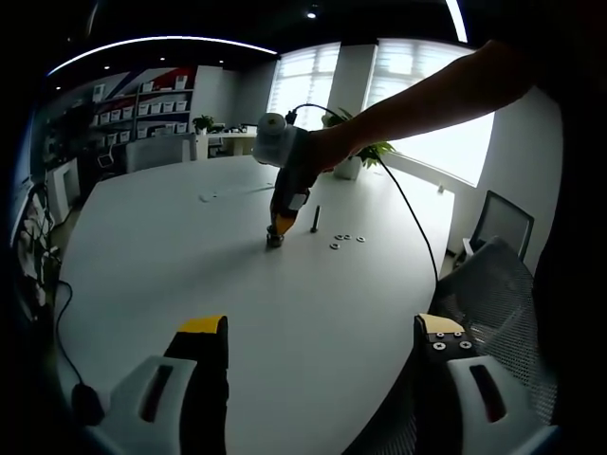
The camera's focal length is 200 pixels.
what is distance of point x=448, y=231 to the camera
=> It's roughly 25 inches from the lens.
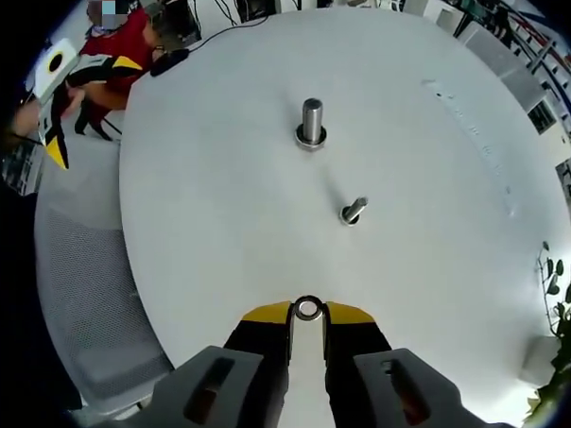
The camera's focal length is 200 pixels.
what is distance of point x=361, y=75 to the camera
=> It's roughly 10 inches from the lens.
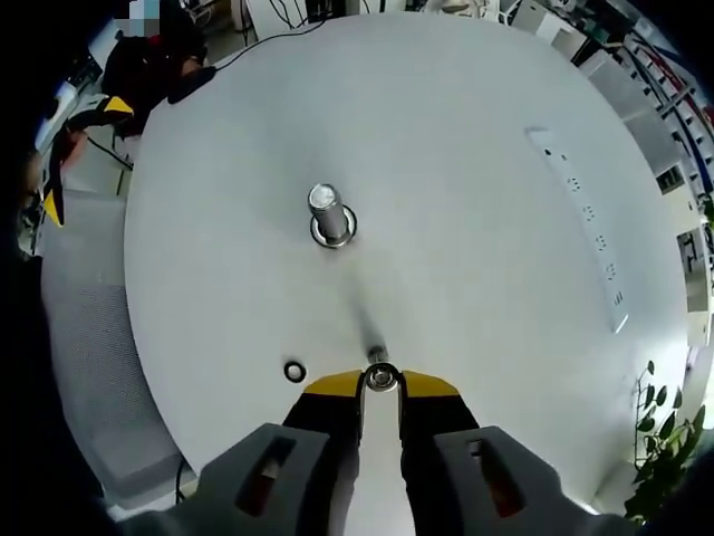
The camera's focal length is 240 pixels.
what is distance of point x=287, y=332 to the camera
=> It's roughly 7 inches from the lens.
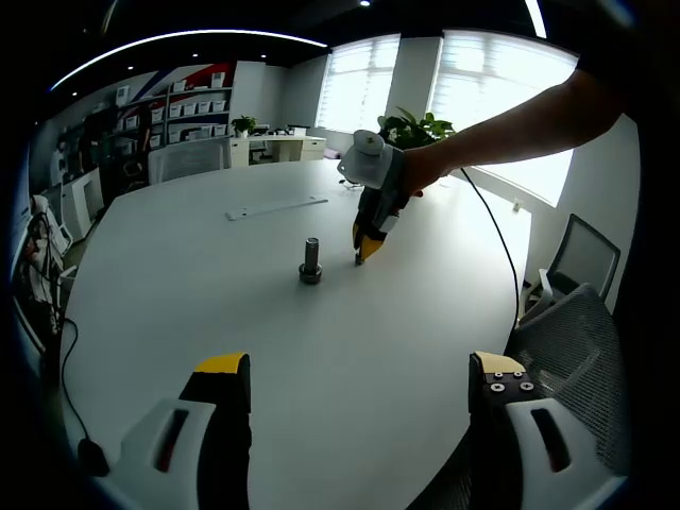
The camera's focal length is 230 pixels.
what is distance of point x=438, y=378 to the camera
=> It's roughly 9 inches from the lens.
